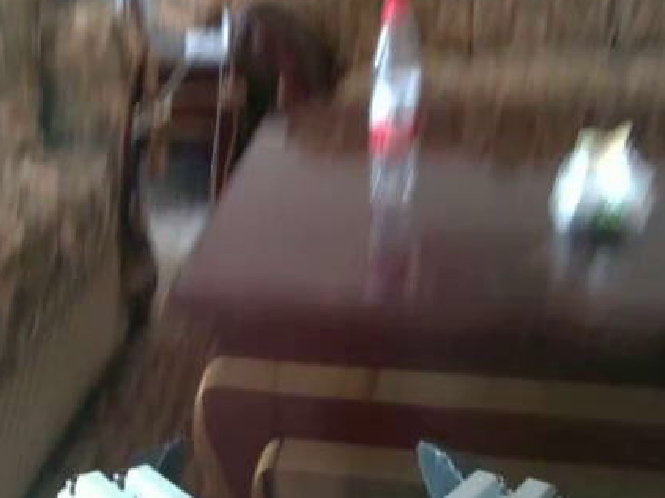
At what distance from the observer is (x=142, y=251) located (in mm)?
1361

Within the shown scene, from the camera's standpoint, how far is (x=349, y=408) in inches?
22.18

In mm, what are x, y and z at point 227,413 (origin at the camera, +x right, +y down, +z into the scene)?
(-128, 149, 601)

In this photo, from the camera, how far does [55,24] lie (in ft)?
4.05

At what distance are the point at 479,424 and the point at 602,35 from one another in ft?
6.49

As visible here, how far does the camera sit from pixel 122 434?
1.17m

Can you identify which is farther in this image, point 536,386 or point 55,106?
point 55,106

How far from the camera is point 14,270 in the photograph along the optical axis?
0.84 metres

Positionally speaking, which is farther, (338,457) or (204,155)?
(204,155)

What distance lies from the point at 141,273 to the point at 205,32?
2.068 feet

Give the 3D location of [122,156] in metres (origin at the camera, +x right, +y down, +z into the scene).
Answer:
(-0.527, -0.173, 1.233)

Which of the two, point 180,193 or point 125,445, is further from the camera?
point 180,193

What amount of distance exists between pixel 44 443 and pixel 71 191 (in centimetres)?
41.4

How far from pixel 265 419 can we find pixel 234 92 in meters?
1.29

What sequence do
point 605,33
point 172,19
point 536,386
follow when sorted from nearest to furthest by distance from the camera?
point 536,386
point 172,19
point 605,33

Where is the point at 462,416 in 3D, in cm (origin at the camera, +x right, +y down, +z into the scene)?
(14.2, 14.0, 57.6)

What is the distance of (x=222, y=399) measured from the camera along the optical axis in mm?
589

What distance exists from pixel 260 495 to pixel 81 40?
1.03 m

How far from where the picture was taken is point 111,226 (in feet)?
3.90

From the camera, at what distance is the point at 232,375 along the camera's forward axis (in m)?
0.57

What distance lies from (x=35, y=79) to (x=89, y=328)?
19.05 inches

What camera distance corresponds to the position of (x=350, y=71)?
1830 mm

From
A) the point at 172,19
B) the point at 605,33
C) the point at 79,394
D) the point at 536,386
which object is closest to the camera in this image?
the point at 536,386
